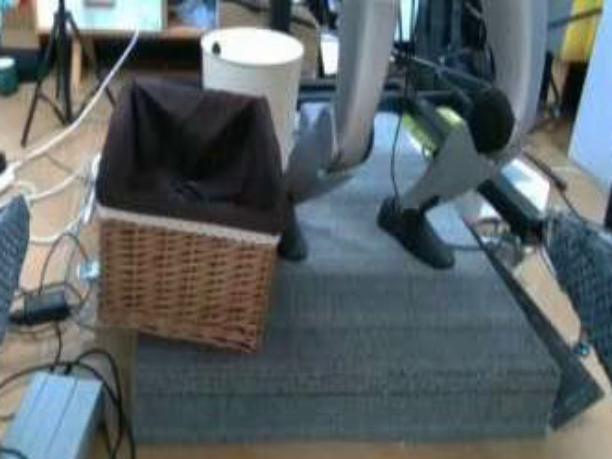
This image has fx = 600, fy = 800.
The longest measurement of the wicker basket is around 286 mm.
